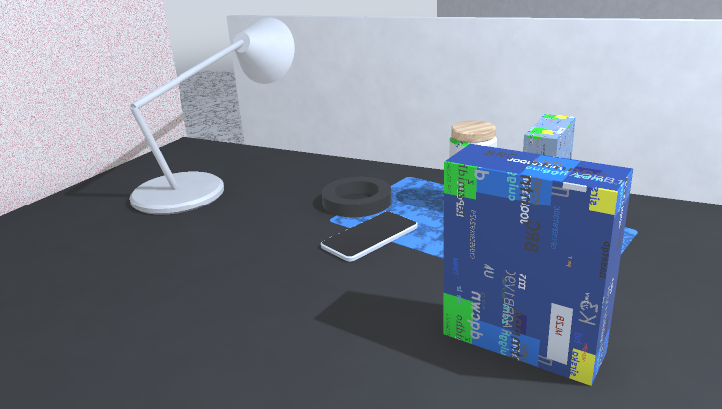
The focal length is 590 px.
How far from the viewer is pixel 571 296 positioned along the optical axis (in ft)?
1.792

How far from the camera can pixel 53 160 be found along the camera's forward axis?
1.094 metres

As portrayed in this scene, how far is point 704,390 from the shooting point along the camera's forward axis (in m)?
0.558

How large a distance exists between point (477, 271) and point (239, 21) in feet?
3.615

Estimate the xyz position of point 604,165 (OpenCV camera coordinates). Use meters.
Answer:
(0.223, -0.036, 0.537)

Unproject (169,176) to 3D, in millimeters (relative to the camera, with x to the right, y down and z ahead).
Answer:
(-332, -49, 1020)

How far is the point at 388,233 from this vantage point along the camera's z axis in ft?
2.828

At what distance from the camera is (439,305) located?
2.320ft

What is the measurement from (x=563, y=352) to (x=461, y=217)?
6.45 inches

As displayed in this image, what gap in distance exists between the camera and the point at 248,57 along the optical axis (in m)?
1.187

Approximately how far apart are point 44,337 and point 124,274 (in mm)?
142

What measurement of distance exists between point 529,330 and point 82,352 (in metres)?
0.488

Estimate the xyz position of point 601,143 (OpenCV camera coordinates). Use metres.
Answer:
(0.486, -0.124, 1.186)

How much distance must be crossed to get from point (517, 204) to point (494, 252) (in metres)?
0.060

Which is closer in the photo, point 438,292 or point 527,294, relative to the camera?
point 527,294

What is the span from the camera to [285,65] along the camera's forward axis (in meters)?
1.229

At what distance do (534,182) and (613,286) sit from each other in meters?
0.139

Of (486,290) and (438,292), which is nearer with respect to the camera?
(486,290)

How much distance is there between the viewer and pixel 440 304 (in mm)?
709

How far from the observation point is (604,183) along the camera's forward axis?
501 millimetres
